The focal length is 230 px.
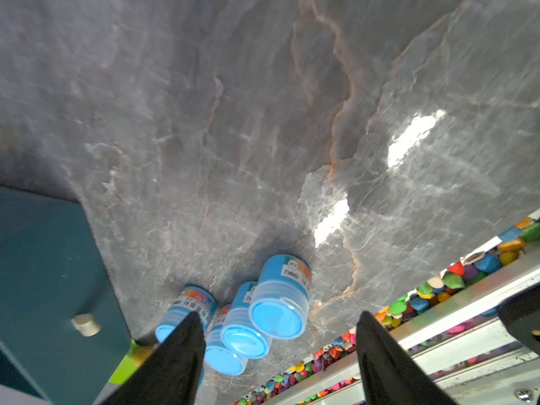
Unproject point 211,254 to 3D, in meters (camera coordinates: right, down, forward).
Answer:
(-0.042, 0.035, 0.167)

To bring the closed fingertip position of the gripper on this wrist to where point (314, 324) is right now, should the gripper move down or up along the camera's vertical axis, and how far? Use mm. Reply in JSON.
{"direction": "down", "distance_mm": 38}

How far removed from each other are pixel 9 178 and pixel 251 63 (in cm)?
21.4

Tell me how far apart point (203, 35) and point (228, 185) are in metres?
0.069

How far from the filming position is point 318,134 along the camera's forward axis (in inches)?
4.27

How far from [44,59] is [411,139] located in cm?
19.5

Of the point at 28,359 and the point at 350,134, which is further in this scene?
the point at 28,359

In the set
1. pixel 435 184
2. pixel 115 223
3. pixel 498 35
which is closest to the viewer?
pixel 498 35

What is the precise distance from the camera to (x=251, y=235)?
0.149 metres

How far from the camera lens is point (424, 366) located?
16.8 cm

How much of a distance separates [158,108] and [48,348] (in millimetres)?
180

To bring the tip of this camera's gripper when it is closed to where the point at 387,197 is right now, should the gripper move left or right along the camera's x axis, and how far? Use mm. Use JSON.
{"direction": "right", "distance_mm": 57}

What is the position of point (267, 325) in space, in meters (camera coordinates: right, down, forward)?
(-0.001, 0.066, 0.133)

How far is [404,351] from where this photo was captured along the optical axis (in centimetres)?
7.3

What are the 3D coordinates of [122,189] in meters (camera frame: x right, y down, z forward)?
(-0.101, -0.008, 0.158)

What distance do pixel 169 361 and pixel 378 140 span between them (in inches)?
4.55

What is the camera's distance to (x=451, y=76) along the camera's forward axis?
0.281ft

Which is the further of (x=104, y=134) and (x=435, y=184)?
(x=104, y=134)

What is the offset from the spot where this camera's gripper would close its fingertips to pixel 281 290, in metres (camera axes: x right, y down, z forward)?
(0.004, -0.004, 0.030)

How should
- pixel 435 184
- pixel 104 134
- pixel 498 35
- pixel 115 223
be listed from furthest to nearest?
pixel 115 223, pixel 104 134, pixel 435 184, pixel 498 35

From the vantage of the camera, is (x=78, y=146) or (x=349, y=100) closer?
(x=349, y=100)

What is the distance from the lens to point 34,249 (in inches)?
5.89

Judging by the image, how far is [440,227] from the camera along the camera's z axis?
0.377 feet

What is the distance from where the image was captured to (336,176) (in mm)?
116

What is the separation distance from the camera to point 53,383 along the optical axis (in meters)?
0.178

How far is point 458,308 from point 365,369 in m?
0.099

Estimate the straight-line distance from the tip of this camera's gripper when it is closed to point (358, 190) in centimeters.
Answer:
7.2
